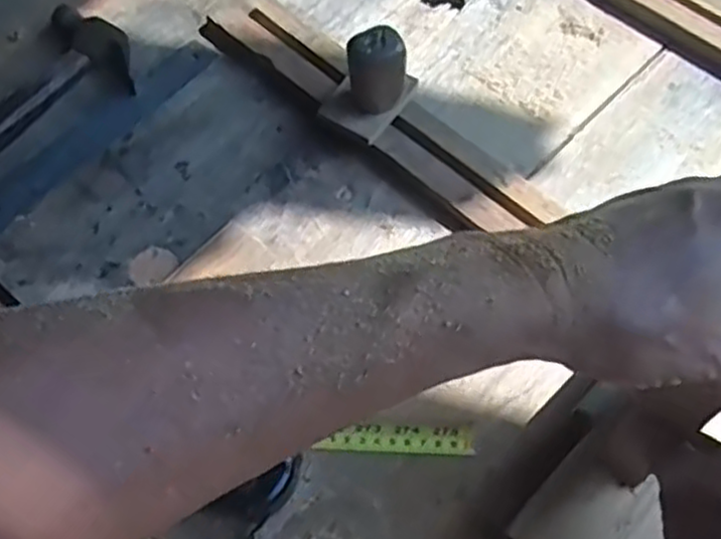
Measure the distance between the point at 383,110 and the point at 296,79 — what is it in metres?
0.091

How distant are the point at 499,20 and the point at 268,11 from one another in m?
0.208

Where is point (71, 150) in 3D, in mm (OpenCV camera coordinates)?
(-237, -98, 611)

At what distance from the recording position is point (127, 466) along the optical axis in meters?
0.194

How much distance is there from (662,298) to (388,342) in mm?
93

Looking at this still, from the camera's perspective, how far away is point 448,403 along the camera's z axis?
497 mm

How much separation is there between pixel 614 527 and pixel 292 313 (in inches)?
13.30

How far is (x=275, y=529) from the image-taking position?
0.462 meters

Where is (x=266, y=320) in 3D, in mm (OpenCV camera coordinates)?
(-27, 15, 213)

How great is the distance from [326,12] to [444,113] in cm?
15.8

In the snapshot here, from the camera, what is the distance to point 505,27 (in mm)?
667

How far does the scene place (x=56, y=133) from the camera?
2.020 feet

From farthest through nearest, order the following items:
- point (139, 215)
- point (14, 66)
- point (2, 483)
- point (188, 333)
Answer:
point (14, 66) > point (139, 215) > point (188, 333) > point (2, 483)

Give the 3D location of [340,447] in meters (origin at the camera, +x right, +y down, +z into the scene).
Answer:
(-0.013, 0.117, 0.487)

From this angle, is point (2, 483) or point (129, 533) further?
point (129, 533)

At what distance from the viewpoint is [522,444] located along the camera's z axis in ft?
1.592

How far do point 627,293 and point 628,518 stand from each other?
0.921ft

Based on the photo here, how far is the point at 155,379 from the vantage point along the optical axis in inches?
7.60

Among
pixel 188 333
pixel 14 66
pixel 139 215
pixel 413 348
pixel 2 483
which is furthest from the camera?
pixel 14 66

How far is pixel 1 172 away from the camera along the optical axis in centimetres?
60.1

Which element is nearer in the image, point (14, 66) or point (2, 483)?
point (2, 483)

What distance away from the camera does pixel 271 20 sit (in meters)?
0.651

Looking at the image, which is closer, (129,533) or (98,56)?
(129,533)
